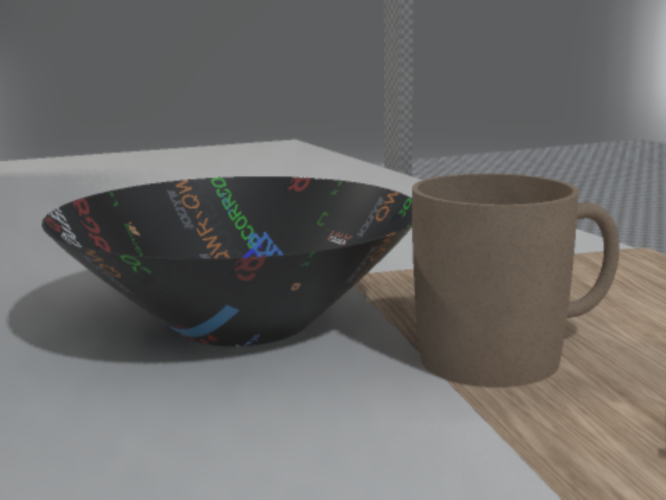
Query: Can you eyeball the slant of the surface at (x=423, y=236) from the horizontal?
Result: 89 degrees.
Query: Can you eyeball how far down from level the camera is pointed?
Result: 15 degrees.
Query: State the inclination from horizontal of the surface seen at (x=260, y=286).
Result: 47 degrees.
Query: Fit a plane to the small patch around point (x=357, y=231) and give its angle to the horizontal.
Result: 46 degrees.
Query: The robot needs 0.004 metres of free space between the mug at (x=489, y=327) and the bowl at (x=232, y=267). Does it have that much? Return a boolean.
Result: True
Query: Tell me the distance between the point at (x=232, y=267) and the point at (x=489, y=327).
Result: 0.145 metres.
